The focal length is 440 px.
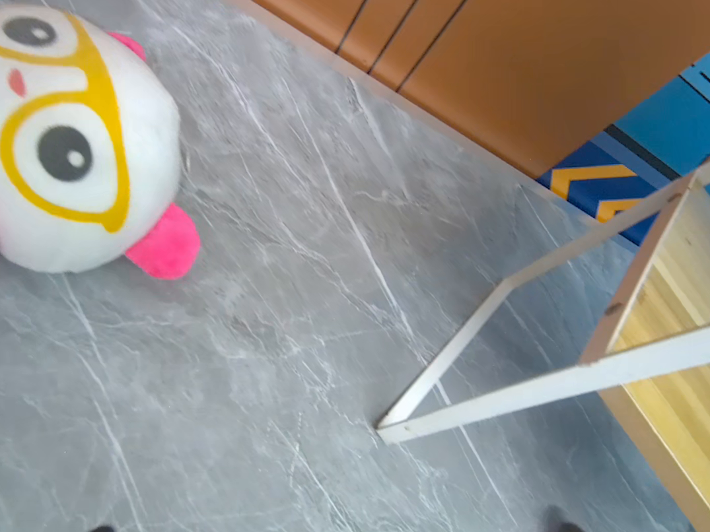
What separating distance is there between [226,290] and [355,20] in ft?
0.941

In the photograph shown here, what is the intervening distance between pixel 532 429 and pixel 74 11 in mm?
445

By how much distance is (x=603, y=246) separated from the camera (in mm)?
537

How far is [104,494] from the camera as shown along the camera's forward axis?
205mm

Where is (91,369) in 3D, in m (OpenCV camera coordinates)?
(-0.138, 0.051, 0.224)

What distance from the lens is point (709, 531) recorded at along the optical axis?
0.177m

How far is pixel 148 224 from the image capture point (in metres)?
0.222

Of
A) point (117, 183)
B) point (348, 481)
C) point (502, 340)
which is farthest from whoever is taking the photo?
point (502, 340)

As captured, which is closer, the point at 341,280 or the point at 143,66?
the point at 143,66

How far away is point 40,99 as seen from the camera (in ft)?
0.605

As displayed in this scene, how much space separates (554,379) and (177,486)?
0.630ft

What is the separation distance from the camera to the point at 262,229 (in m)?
0.310

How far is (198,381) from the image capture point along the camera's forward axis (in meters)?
0.248

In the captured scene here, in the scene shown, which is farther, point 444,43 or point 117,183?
point 444,43

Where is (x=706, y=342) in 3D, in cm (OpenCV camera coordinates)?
(11.7, 2.5, 15.2)

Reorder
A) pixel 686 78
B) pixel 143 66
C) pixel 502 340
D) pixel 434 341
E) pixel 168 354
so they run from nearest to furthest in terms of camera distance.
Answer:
pixel 143 66
pixel 168 354
pixel 434 341
pixel 502 340
pixel 686 78

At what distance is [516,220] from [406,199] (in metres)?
0.141

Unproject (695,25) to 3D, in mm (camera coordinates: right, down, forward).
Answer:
(286, -188, 399)

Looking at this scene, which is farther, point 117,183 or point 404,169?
point 404,169

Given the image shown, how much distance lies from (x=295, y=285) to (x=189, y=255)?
0.085m

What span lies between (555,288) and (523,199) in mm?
96

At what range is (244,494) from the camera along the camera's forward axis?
0.236 meters

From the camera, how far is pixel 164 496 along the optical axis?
8.56 inches
